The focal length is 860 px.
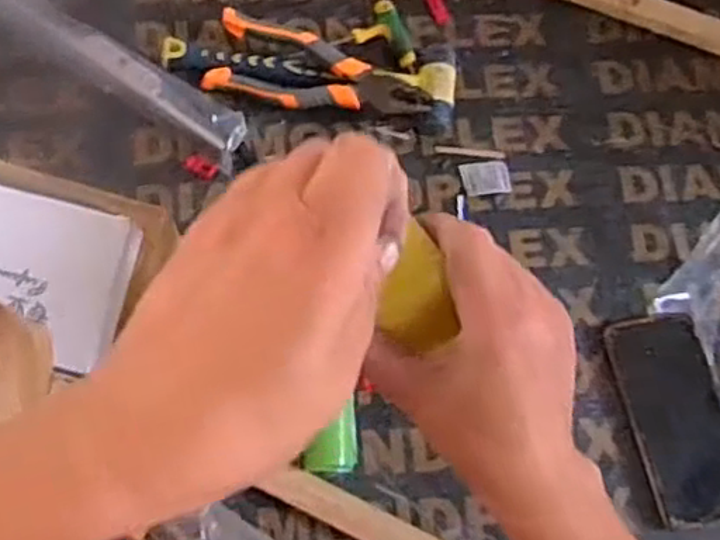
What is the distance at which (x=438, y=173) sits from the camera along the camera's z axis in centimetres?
76.2

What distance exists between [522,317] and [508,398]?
0.04m

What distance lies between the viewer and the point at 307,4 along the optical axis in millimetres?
791

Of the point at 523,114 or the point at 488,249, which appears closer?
the point at 488,249

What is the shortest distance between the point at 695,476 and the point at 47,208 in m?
0.53

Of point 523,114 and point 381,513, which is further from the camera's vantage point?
point 523,114

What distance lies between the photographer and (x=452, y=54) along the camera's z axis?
30.25 inches

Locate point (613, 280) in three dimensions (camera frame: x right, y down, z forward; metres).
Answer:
(0.213, 0.008, 0.755)

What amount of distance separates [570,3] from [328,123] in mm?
254

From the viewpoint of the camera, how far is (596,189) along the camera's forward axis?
775 millimetres

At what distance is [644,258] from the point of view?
76.4cm

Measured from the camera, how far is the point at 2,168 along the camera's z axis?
516 millimetres

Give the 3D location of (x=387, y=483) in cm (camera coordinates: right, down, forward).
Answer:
(1.9, 16.2, 67.3)

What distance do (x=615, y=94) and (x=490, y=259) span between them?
482 mm

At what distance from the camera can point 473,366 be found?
37.7cm

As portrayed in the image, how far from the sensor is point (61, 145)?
0.72 m

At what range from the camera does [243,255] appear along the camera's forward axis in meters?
0.26

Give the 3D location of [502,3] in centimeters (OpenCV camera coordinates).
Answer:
(13.3, -25.2, 81.7)

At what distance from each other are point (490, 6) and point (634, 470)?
427mm

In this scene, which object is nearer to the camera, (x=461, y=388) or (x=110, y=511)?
(x=110, y=511)

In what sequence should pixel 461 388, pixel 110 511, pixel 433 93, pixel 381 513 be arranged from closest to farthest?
pixel 110 511 < pixel 461 388 < pixel 381 513 < pixel 433 93

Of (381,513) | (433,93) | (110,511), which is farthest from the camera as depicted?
(433,93)

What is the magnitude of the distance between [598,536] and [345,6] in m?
0.55
